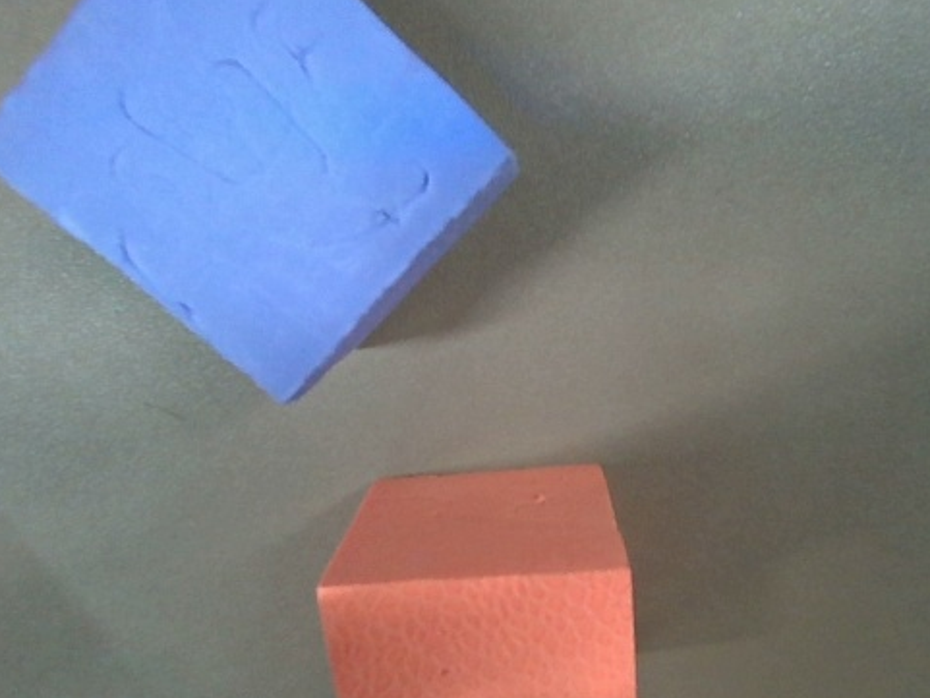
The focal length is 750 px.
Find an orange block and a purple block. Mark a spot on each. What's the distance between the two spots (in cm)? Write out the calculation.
Orange block: at (474, 592), depth ~ 14.1 cm
Purple block: at (256, 151), depth ~ 11.6 cm
Offset in the image plane ~ 7.9 cm
Depth offset = 14.1 - 11.6 = 2.5 cm
Straight-line distance = sqrt(offset in the image plane**2 + depth offset**2) = sqrt(7.9**2 + 2.5**2) = 8.3 cm
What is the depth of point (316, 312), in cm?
12.3
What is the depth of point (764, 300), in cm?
18.5
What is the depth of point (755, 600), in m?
0.212
